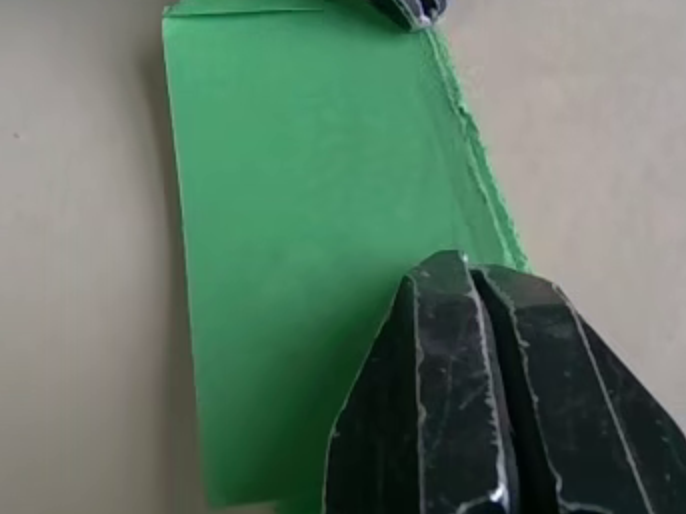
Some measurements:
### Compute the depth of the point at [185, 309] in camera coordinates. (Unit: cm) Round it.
11 centimetres

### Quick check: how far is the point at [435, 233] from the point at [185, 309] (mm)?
36 millimetres

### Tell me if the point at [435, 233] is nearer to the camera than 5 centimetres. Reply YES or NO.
NO

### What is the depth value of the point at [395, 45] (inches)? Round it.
5 inches

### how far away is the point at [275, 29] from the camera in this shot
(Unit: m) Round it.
0.13 metres

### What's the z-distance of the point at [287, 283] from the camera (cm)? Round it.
11 centimetres

